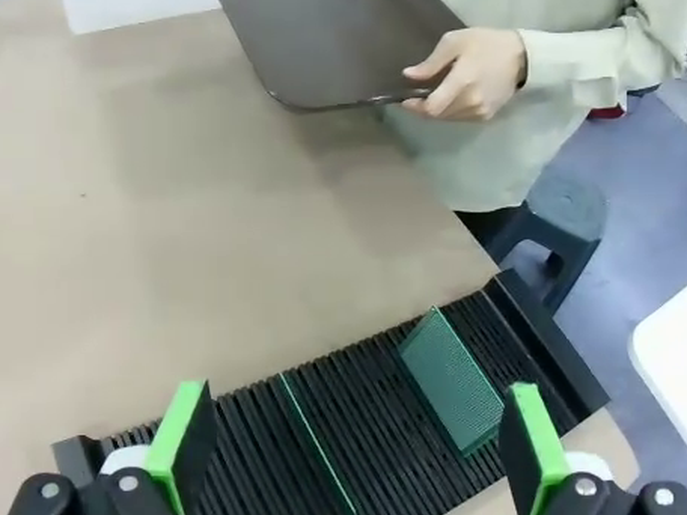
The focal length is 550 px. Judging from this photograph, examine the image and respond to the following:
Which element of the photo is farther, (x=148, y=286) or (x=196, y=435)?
(x=148, y=286)

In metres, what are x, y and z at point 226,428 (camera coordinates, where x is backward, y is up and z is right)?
(-0.438, -0.146, -0.100)

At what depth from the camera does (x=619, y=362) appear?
5.384 ft

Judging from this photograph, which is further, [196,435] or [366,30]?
[366,30]

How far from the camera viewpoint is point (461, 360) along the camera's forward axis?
44.2cm

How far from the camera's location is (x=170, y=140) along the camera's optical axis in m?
0.653

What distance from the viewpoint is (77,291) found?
507 millimetres

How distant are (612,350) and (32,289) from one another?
1.727 m

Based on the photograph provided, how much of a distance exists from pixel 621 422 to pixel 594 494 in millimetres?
1712

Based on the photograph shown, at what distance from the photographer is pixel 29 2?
31.83 inches

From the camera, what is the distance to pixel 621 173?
2.277 m

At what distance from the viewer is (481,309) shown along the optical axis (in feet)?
1.823

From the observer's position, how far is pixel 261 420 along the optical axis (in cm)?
44.8

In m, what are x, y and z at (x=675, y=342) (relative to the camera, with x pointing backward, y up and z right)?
(-0.608, -0.113, 0.434)

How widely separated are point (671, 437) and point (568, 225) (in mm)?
834

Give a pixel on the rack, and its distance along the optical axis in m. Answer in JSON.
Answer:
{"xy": [336, 447], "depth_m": 0.447}

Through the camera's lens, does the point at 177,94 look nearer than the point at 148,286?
No

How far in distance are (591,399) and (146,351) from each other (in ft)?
1.425
